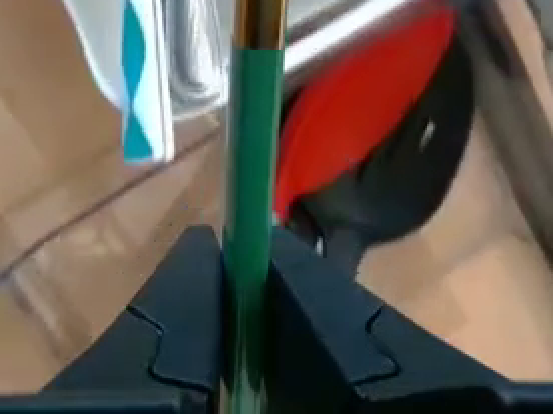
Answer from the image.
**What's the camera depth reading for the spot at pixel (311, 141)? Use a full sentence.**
The spot at pixel (311, 141) lies at roughly 268 mm from the camera.

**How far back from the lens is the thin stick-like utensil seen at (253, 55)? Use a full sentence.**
From where the picture was taken, the thin stick-like utensil seen at (253, 55) is about 80 mm away.

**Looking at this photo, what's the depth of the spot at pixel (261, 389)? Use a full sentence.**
The spot at pixel (261, 389) has a depth from the camera of 93 mm.

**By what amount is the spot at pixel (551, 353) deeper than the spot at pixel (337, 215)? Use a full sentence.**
Relative to the spot at pixel (337, 215), the spot at pixel (551, 353) is further back by 104 mm.

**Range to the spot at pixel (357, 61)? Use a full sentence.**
From the look of it, the spot at pixel (357, 61) is 262 mm from the camera.

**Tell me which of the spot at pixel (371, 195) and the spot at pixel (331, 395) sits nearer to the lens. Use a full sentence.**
Comparing the spot at pixel (371, 195) with the spot at pixel (331, 395), the nearer to the camera is the spot at pixel (331, 395).

